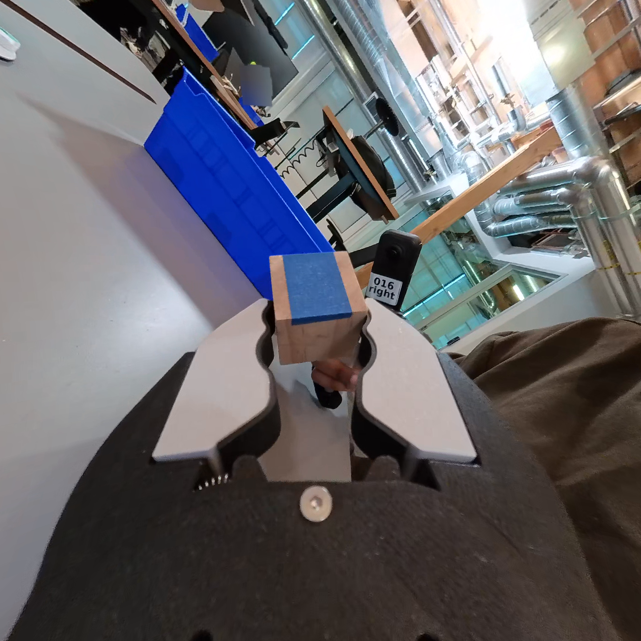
I need to know which of the spot at column 329, row 149 and the spot at column 583, row 313 is farther from the camera.
(1) the spot at column 329, row 149
(2) the spot at column 583, row 313
(2) the spot at column 583, row 313
Is the camera more than 6.1 metres away from the spot at column 484, row 193?
(1) Yes
(2) No
(2) No
Report the point-to-point distance between the spot at column 105, row 183 and the spot at column 607, row 54.
(1) 1.25 metres
(2) 0.71 metres
(3) 3.83 metres
(4) 2.19 metres
(3) 3.83 metres
Which is closer: the spot at column 260, row 307, the spot at column 623, row 175?
(1) the spot at column 260, row 307
(2) the spot at column 623, row 175
(1) the spot at column 260, row 307
Which one is farther, camera-wise: the spot at column 607, row 54 or the spot at column 105, row 183?
(1) the spot at column 105, row 183
(2) the spot at column 607, row 54
(2) the spot at column 607, row 54
Checking: how far is the spot at column 260, row 307 from the spot at column 623, row 175?
(1) 3.88 metres
(2) 1.84 metres
(1) 3.88 metres
In three-dimensional space, how far apart are the spot at column 329, row 149 and the spot at column 484, row 193?
(1) 3.34 metres
(2) 1.77 metres
(3) 6.29 metres
(4) 11.84 metres
(2) 1.77 metres
